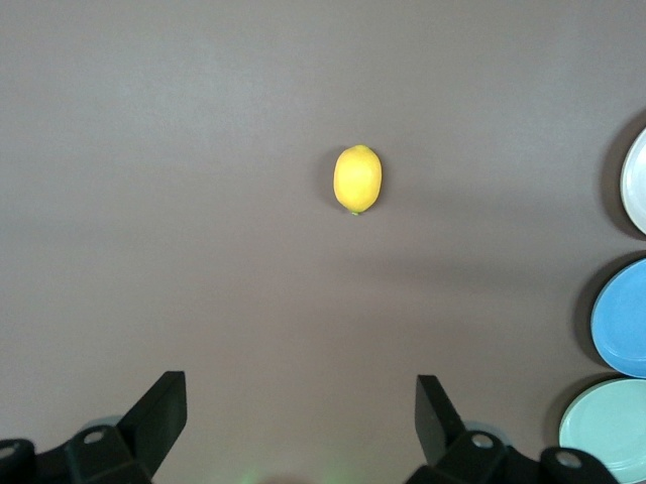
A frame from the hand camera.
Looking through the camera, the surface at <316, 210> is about 56.3 centimetres away.
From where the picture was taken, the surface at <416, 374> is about 62.3 centimetres away.
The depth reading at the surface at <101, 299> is 60.5 centimetres.
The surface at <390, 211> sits 56.0 centimetres from the camera.
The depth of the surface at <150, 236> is 57.8 centimetres.
